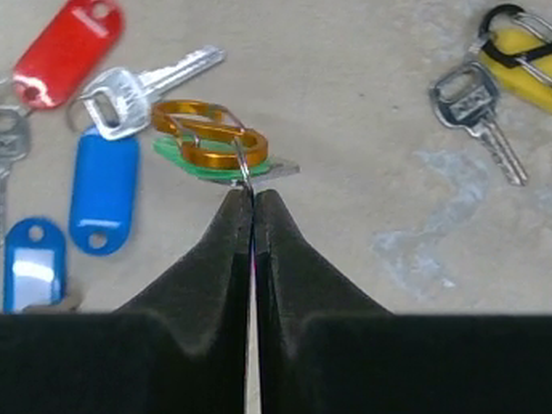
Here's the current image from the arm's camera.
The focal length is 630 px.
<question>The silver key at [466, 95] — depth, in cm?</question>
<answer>23.8 centimeters</answer>
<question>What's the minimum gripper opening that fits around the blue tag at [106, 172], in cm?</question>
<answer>2.3 centimeters</answer>
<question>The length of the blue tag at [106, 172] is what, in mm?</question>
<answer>41 millimeters</answer>
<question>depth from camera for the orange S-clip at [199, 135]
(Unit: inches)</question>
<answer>6.4 inches</answer>
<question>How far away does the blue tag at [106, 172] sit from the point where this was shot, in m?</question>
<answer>0.228 meters</answer>
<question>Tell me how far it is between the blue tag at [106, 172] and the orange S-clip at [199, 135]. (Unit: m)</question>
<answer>0.079 meters</answer>
